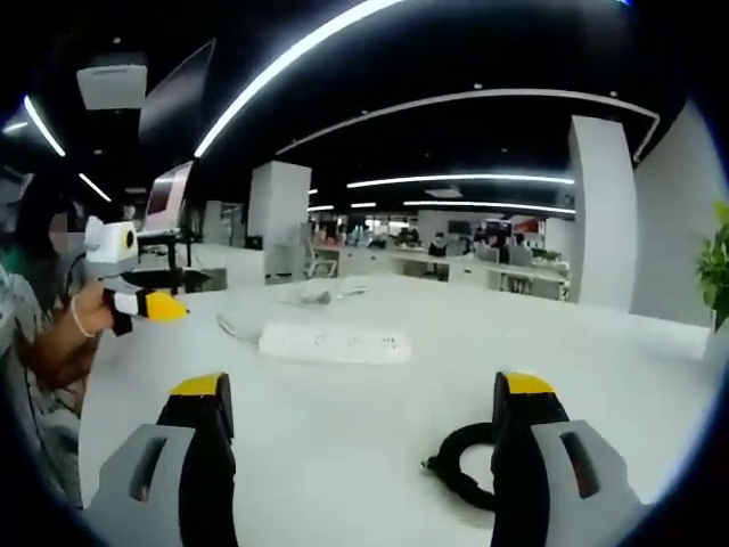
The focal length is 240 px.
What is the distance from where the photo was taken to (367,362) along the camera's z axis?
30.4 centimetres

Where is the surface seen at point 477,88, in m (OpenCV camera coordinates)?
(1.274, -2.047, 1.857)

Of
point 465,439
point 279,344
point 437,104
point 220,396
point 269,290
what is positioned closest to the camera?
point 220,396

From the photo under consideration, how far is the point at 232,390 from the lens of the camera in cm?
21.3

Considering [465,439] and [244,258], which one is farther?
[244,258]

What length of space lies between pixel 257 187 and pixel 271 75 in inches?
121.66

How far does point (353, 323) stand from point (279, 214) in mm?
4536

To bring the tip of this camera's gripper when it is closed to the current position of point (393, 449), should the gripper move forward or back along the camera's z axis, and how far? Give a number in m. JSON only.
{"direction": "forward", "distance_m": 0.028}

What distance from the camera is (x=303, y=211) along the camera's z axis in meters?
4.781

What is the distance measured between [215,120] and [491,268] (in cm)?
426.7

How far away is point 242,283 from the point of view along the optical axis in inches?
80.13

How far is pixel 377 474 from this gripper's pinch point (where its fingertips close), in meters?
0.092

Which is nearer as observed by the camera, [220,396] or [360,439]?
[220,396]

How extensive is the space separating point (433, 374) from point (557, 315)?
0.553m

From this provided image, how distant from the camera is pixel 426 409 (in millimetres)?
209

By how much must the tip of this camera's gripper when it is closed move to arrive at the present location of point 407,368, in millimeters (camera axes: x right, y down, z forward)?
(47, 71, 168)

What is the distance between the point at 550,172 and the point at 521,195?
1.045 m

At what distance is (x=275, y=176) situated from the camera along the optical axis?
14.358 feet

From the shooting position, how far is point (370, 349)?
0.990 ft

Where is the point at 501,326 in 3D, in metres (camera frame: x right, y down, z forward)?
(0.309, 0.120, 0.463)

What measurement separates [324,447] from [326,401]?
0.065 meters

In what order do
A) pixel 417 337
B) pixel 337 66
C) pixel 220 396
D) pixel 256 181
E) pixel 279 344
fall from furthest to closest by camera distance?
1. pixel 256 181
2. pixel 337 66
3. pixel 417 337
4. pixel 279 344
5. pixel 220 396

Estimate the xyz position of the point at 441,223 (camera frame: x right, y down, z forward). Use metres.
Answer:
(1.672, -1.041, 4.891)

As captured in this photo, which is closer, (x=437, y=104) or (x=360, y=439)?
(x=360, y=439)

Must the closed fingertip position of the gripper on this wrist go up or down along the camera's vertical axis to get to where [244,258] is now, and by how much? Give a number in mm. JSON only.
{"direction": "up", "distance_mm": 190}

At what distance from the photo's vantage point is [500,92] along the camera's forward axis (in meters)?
1.757

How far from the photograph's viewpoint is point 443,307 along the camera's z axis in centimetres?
62.3
